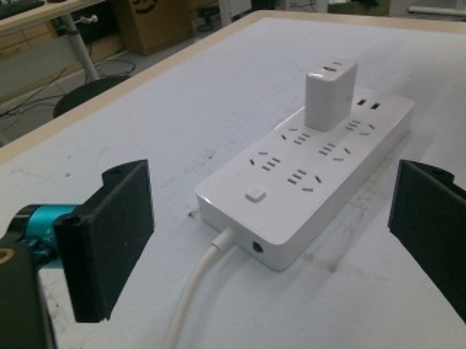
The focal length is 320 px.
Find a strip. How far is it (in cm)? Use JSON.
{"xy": [313, 175], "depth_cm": 23.9}
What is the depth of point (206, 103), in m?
0.40
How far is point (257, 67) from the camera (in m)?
0.47
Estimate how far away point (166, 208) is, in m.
0.27
